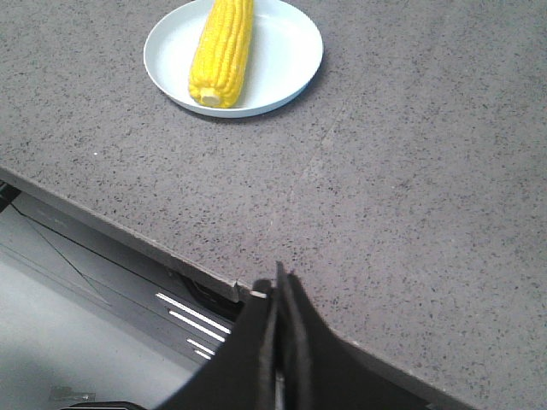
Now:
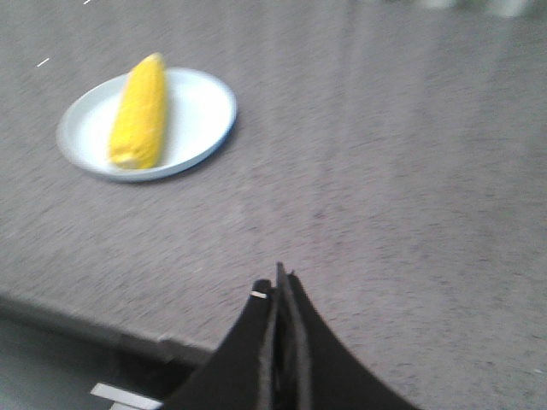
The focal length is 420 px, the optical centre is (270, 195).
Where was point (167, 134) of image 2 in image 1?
[252, 69]
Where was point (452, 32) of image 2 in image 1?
out of view
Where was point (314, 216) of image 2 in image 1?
[400, 185]
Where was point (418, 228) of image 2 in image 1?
[513, 216]
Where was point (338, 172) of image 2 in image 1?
[432, 140]
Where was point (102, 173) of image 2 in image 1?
[183, 104]
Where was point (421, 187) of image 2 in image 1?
[524, 170]
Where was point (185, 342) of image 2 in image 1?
hidden
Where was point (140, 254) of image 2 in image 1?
[216, 196]
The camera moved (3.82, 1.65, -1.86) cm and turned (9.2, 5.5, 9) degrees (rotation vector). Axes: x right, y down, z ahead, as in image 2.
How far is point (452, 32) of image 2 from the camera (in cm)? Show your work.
In image 1: out of view, so can't triangulate
Depth ≈ 64.1 cm
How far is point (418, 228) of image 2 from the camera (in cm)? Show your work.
In image 1: (513, 216)
Lens distortion: small
Without the rotation = (513, 216) rotated by (-9.2, -5.5, -9) degrees = (470, 248)
Disparity in x = 470 - 418 = 52 px
Pixels from centre = 470 - 270 = 200 px
Depth = (focal length × move right - pixels from centre × move ahead) / disparity = (420 × 3.82 - 200 × (-1.86)) / 52 = (1604.4 - (-372)) / 52 = 1976.4 / 52 = 38.0 cm
